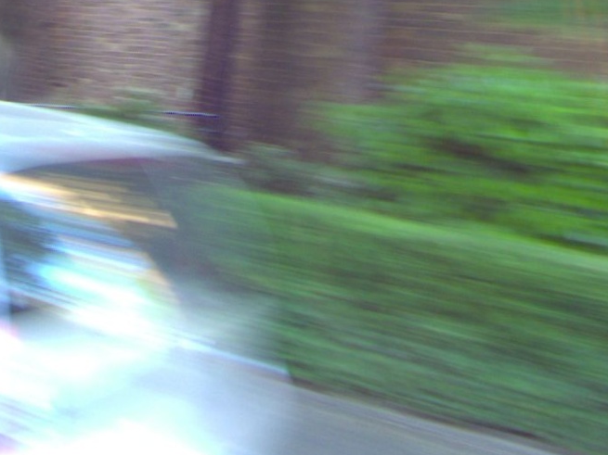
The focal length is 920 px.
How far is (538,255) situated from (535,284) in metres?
0.26

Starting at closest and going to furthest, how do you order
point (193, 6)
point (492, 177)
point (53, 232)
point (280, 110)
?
1. point (53, 232)
2. point (492, 177)
3. point (280, 110)
4. point (193, 6)

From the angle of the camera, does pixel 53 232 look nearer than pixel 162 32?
Yes

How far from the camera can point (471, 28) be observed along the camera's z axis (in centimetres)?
1267

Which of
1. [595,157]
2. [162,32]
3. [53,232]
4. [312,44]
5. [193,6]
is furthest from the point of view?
[162,32]

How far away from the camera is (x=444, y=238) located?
519 centimetres

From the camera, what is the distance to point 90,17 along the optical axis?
20.8m

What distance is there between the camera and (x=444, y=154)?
236 inches

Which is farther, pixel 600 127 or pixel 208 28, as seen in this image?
pixel 208 28

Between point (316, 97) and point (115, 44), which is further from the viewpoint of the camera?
point (115, 44)

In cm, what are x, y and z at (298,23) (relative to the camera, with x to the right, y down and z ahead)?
(-9, -293, 1360)

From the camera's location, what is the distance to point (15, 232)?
331 cm

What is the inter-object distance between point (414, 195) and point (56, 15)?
679 inches

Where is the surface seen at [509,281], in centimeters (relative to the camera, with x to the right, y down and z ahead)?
(103, 25, 502)

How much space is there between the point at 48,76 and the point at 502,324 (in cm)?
1820

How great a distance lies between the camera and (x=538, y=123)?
5.74 metres

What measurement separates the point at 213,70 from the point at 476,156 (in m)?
13.6

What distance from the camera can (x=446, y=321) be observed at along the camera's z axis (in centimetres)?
519

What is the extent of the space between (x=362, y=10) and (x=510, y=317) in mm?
8231

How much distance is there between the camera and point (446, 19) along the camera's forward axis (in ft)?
42.0

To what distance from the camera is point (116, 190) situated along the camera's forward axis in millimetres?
2433

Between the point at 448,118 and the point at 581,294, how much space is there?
1.54 meters

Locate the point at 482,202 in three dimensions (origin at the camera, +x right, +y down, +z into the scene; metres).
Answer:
(1.04, -0.16, 5.71)
